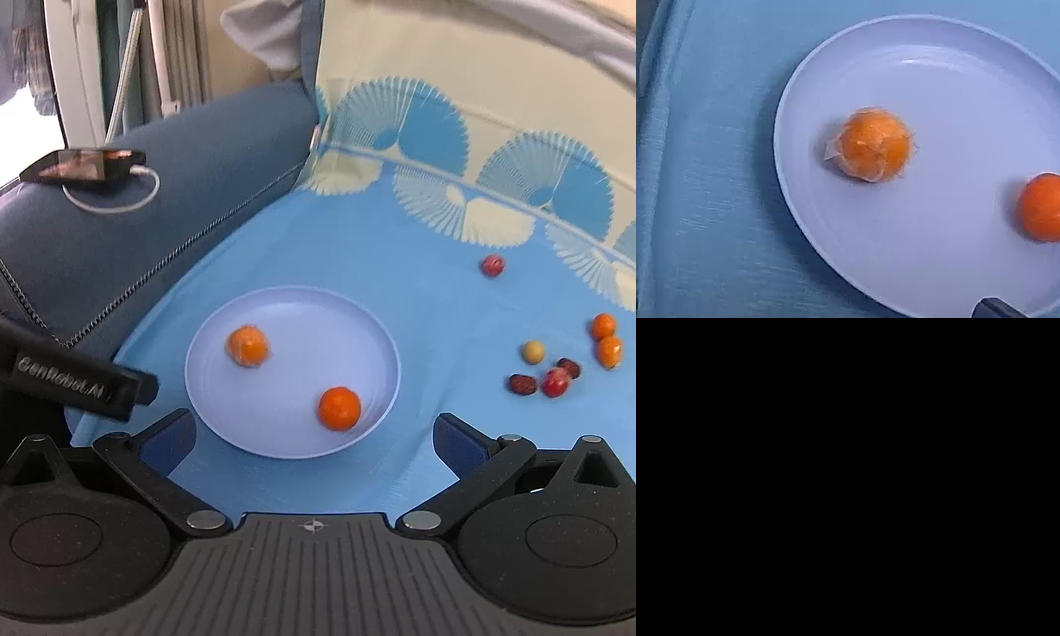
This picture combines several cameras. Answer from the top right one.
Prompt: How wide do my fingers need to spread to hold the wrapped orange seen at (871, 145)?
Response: 0.039 m

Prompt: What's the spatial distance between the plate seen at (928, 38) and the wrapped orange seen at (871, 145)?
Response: 0.107 m

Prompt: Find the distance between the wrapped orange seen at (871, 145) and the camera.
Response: 0.275 m

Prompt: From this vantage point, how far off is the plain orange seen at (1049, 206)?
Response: 0.274 m

